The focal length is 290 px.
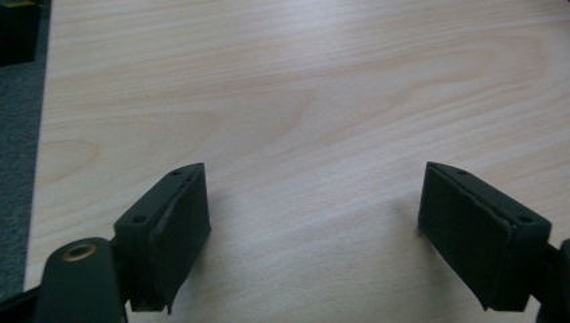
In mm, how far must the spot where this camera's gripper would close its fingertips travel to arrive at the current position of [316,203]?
10

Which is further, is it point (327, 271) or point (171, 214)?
point (327, 271)

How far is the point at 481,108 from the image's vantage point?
0.428 feet

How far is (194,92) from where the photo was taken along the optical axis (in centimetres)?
13.1

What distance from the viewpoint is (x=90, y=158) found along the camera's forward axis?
0.115 m

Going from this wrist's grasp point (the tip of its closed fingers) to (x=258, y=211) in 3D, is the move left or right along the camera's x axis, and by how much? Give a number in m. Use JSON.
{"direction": "left", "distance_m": 0.019}

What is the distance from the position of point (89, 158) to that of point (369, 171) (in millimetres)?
111

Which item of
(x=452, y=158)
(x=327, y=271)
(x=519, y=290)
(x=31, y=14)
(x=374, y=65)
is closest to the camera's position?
(x=519, y=290)

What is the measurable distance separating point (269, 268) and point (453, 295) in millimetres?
62

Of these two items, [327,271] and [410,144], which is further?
[410,144]

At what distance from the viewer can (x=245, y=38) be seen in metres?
0.147

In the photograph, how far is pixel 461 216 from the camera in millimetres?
73

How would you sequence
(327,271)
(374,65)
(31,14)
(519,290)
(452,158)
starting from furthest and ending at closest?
(31,14) > (374,65) > (452,158) > (327,271) > (519,290)

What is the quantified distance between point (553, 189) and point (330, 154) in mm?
88

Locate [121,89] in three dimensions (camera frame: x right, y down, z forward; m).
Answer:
(-0.074, -0.033, 0.131)

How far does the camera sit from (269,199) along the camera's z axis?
109 millimetres

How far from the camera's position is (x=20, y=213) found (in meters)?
0.696

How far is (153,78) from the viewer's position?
0.441 feet

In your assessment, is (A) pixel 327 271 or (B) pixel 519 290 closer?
(B) pixel 519 290

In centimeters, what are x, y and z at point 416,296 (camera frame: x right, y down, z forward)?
(4.3, 4.4, 9.5)

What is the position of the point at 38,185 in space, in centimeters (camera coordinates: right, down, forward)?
(-9.4, 0.9, 11.0)

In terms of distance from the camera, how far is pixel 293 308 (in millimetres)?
93

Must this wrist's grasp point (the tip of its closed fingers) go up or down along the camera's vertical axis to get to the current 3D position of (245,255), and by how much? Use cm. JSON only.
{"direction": "down", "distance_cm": 2.5}

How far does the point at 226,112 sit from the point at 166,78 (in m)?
0.035

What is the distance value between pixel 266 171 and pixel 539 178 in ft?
0.356

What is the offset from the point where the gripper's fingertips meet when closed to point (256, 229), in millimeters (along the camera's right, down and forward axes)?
(-20, 17, -9)

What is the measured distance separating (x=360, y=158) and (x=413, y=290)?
5.0 cm
